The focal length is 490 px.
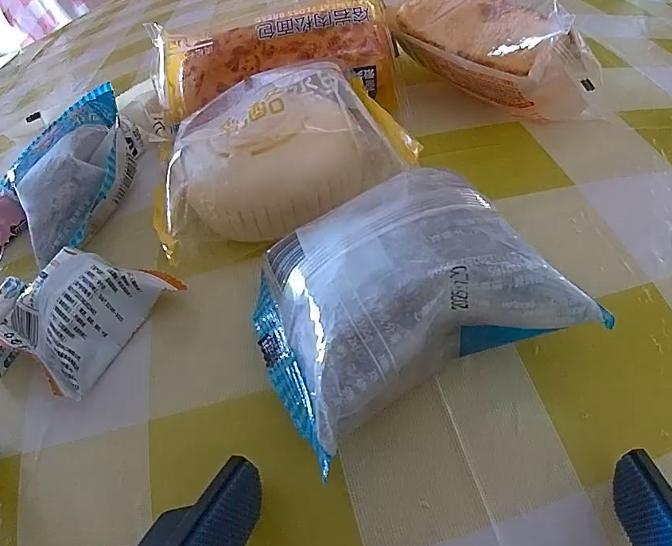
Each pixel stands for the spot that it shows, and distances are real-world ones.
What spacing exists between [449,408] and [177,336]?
9.4cm

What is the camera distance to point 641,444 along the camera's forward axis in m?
0.11

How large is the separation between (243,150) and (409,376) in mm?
96

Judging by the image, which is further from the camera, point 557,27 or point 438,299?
point 557,27

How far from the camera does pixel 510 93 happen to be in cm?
19.3

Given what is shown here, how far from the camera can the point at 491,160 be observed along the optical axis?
0.654 feet

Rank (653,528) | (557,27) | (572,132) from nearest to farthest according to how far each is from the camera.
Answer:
(653,528)
(557,27)
(572,132)

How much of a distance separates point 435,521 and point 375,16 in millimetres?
214

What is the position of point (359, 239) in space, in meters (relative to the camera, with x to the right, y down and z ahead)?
(0.006, -0.008, 0.122)

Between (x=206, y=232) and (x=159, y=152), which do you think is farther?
(x=159, y=152)

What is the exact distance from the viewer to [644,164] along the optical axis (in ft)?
0.61

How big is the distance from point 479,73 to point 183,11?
1.527 ft

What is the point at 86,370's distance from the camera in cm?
15.2

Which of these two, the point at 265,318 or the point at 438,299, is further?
the point at 265,318

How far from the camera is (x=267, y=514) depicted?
11.5 centimetres

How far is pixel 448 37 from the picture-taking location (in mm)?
207

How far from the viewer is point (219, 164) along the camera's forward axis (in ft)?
0.53

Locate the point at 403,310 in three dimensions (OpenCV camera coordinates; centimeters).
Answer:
(1.5, 0.8, 10.7)

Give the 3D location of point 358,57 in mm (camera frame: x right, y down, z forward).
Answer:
(6, -100, 213)

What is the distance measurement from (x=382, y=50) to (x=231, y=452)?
183mm

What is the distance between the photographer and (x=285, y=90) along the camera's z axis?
161 millimetres

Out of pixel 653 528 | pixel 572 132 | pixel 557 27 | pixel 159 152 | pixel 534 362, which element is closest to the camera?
pixel 653 528

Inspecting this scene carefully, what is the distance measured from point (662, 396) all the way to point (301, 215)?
0.13m
